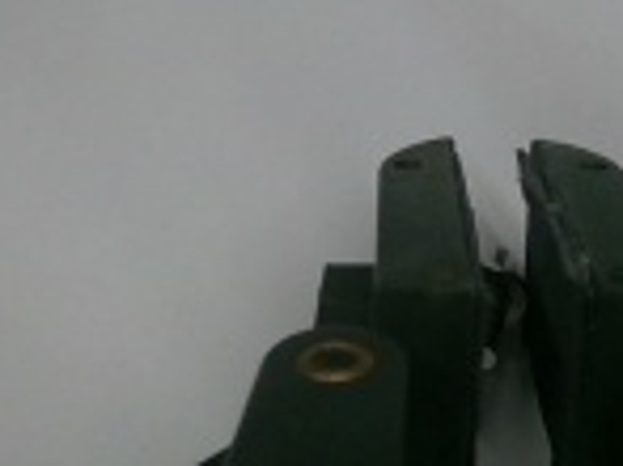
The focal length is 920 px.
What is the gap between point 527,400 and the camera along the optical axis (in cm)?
9.4

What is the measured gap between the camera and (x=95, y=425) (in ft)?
0.38

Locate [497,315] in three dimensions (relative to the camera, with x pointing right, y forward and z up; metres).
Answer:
(0.019, 0.092, -0.008)

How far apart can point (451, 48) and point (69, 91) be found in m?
0.06

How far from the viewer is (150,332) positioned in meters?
0.12

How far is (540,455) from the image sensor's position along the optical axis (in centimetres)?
9.5

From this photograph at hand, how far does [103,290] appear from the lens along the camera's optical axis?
4.86 inches

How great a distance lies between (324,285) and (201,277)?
0.123 feet

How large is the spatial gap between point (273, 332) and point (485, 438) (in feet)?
0.11

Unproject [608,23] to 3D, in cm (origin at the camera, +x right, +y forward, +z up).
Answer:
(4.2, 12.6, 3.0)

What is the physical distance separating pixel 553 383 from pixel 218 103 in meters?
0.07

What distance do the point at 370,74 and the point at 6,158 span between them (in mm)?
52

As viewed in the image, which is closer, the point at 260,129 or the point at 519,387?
the point at 519,387

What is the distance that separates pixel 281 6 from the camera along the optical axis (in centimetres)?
13.6

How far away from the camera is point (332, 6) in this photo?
5.31 inches

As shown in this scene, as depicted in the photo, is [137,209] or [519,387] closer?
[519,387]

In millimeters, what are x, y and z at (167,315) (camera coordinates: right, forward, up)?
(-18, 120, -10)

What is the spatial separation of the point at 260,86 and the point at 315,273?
30 millimetres

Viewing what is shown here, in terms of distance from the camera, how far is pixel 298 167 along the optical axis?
0.411 ft

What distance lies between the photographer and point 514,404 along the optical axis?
9.4 centimetres
